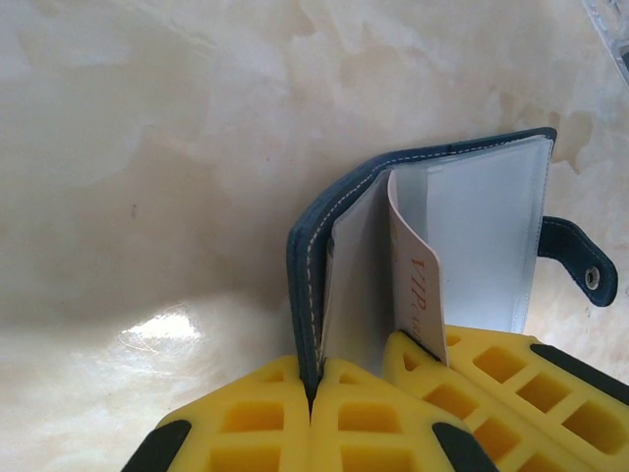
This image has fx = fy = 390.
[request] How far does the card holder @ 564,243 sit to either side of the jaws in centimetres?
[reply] right by 11.1
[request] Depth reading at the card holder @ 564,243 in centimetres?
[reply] 16.8
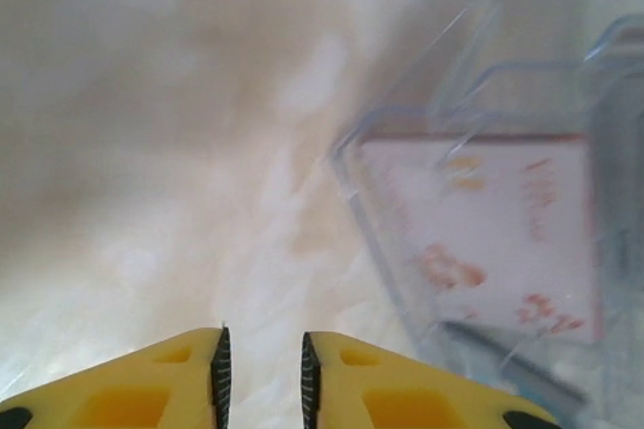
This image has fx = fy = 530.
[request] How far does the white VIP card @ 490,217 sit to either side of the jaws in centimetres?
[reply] right by 6.2
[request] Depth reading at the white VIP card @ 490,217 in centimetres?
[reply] 14.8
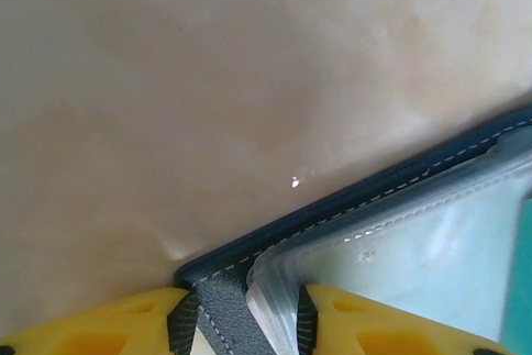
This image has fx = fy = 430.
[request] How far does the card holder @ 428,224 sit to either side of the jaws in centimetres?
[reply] right by 3.9
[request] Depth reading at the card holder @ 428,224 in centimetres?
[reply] 9.0
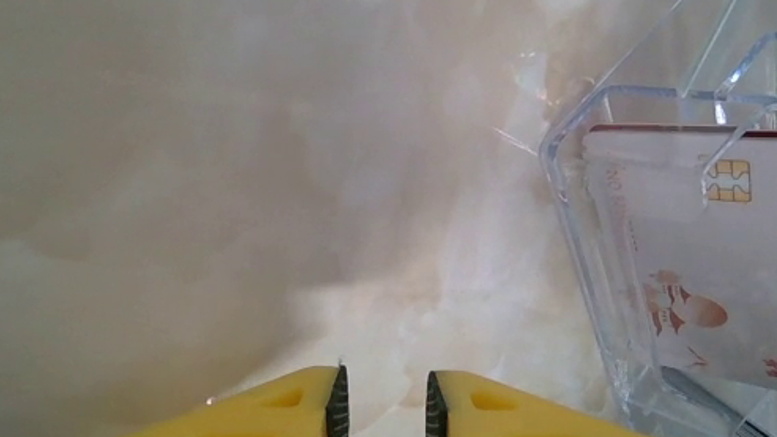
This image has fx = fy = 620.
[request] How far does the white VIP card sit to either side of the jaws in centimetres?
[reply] right by 8.2
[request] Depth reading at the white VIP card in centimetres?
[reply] 13.4
